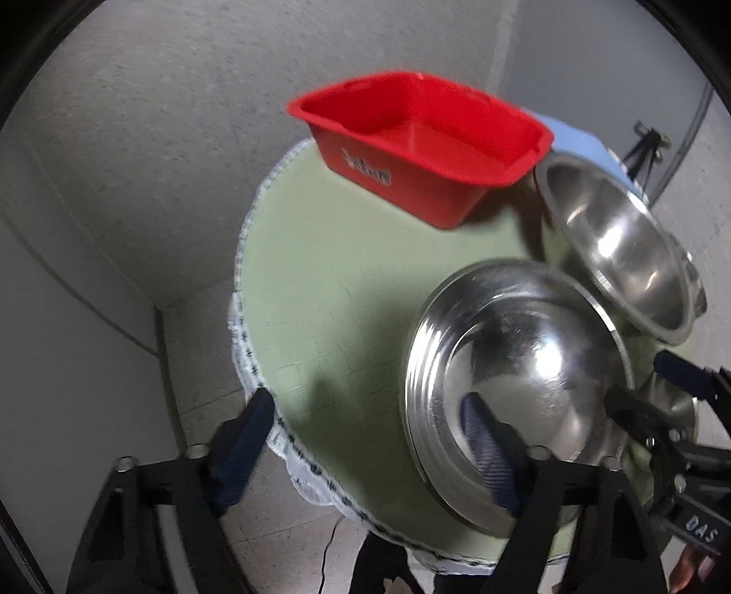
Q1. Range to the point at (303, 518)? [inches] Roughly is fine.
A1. Around 29 inches

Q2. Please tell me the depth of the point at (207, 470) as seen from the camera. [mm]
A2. Around 63 millimetres

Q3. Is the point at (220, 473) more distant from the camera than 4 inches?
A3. No

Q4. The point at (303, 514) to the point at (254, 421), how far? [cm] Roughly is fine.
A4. Around 94 centimetres

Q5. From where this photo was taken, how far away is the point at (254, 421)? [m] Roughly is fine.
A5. Around 0.09 metres

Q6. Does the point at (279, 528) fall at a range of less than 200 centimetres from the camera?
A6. Yes

